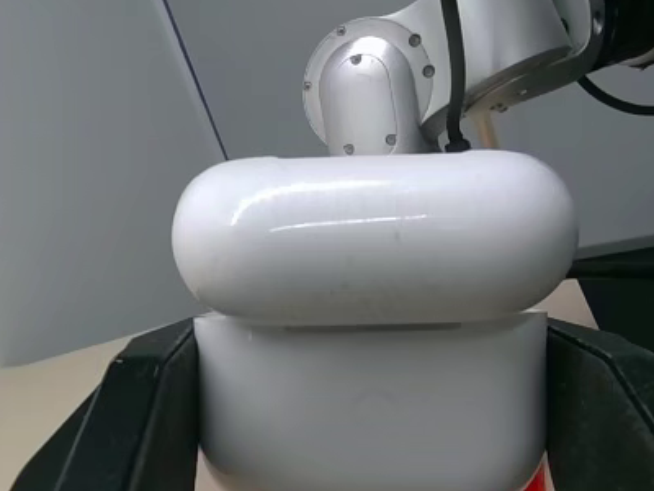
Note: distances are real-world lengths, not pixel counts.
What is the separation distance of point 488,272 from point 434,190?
0.012 meters

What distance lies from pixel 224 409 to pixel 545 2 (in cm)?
23.4

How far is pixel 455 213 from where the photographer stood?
0.077m

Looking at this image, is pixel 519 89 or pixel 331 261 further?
pixel 519 89

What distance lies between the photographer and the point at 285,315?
0.266 feet

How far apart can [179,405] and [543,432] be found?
51 mm

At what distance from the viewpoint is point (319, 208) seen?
78mm

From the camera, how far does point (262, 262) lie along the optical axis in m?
0.077

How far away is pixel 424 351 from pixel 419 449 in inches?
0.53

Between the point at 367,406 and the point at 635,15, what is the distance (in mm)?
266

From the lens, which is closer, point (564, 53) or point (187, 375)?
point (187, 375)

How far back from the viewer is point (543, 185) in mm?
79

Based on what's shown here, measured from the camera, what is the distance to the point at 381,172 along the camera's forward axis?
0.262ft

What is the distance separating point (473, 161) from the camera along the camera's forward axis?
81 millimetres

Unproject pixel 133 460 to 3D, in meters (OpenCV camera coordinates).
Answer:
(-0.020, 0.022, 0.063)

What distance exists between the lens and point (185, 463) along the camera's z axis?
0.083 m

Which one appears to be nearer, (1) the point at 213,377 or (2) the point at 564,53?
(1) the point at 213,377

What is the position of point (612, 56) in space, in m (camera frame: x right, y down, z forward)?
(0.125, -0.082, 0.294)

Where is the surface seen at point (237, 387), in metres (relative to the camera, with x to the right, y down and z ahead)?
(-0.012, 0.020, 0.088)

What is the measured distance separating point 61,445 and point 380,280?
1.58 inches

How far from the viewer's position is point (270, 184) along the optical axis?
0.262ft
